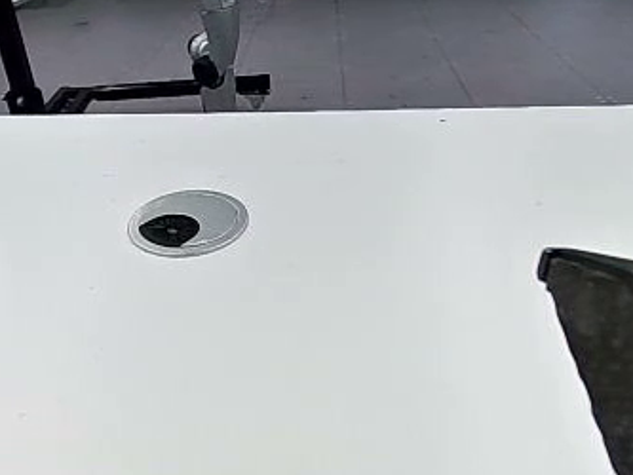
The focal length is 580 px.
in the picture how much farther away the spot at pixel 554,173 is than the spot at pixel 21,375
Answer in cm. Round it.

12 cm

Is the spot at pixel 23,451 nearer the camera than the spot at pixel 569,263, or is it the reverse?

the spot at pixel 569,263

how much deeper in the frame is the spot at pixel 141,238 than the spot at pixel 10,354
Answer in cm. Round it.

6 cm

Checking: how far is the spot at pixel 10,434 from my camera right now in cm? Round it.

18 cm

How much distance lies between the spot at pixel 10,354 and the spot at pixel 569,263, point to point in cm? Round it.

20 cm

